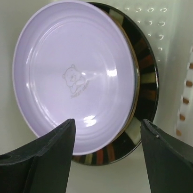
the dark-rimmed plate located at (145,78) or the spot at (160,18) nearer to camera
The dark-rimmed plate located at (145,78)
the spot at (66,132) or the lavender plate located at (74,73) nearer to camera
The spot at (66,132)
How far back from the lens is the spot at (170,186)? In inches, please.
3.0 inches
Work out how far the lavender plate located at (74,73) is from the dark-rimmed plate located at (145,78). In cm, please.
10.1 centimetres
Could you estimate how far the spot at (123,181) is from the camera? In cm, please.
23.7 centimetres
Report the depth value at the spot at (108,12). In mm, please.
225 millimetres
